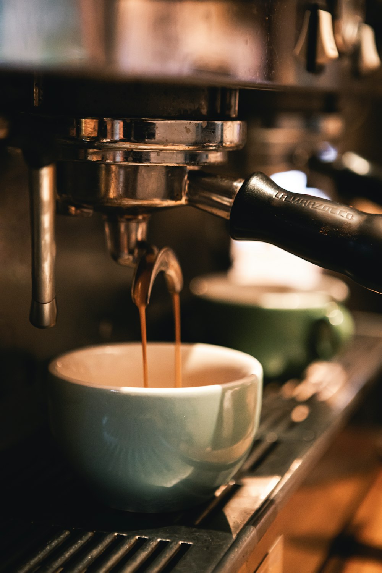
The actual length of the cup rim at (x=160, y=390) is close to 9.0cm.
Looking through the camera, the cup rim at (x=160, y=390) is about 43.8cm away.
The real-world width of the green ceramic cup at (x=154, y=420) is close to 8.7cm.
